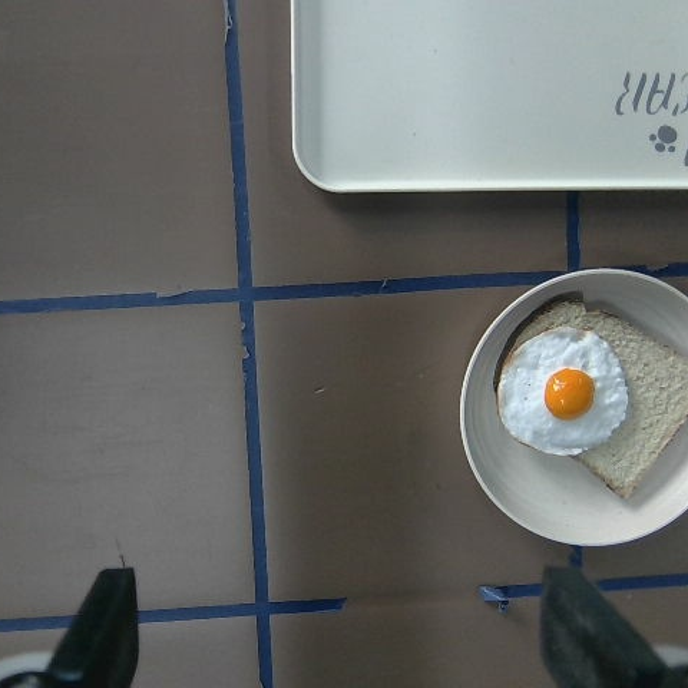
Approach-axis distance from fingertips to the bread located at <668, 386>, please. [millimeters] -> 316 millimeters
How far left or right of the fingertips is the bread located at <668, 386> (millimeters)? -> 261 millimeters right
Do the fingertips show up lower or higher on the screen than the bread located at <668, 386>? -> lower
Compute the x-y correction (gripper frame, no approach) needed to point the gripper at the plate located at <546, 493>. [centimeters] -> 18.2 centimeters right and 8.9 centimeters down
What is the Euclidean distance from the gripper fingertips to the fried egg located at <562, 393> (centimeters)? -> 34.9 centimeters
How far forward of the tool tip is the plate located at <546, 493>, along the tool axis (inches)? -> 12.9 inches
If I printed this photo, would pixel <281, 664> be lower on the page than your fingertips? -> yes
